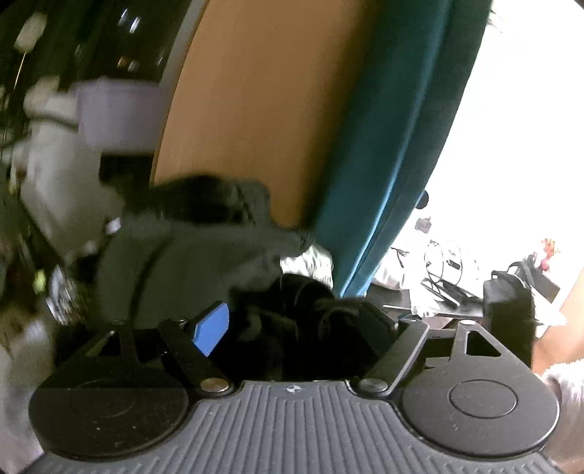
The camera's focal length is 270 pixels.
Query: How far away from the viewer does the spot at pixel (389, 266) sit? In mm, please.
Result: It's roughly 619 millimeters from the lens.
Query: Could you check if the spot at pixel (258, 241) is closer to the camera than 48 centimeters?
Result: yes
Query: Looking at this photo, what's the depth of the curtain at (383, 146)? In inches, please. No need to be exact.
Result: 12 inches from the camera.
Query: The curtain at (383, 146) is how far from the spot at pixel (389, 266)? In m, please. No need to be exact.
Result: Close to 0.37 meters.
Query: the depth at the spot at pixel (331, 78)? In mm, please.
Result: 327 millimeters from the camera.
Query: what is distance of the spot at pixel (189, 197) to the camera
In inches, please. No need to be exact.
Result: The camera is 12 inches from the spot at pixel (189, 197).
